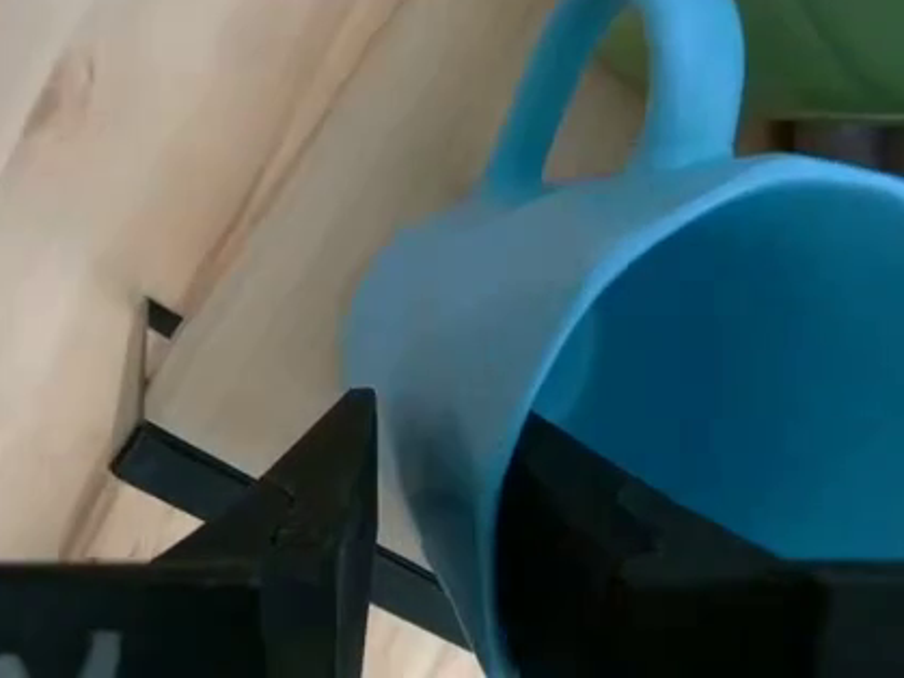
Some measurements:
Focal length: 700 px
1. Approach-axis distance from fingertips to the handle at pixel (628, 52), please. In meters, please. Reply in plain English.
Along the gripper's pointing direction, the handle at pixel (628, 52) lies ahead of the fingertips by 0.086 m.
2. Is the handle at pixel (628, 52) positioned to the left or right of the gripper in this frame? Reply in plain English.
With the gripper as reference, the handle at pixel (628, 52) sits to the right.
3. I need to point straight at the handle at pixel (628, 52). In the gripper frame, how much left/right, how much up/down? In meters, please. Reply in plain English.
To line the gripper up with the handle at pixel (628, 52) in its own frame, it should move 0.055 m right and 0.051 m up.
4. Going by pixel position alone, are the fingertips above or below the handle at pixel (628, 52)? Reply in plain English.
In the picture, the fingertips are below the handle at pixel (628, 52).
